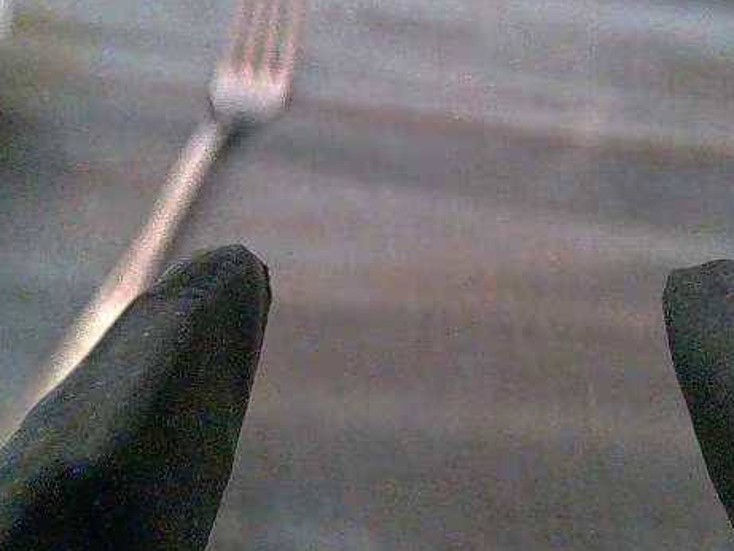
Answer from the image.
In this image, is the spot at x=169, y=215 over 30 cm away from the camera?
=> No
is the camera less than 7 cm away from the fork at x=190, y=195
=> No
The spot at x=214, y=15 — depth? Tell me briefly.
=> 23.5 cm.
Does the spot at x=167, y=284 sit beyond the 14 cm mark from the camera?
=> No
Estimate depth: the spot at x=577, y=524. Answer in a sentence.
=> The camera is 11.0 cm from the spot at x=577, y=524.
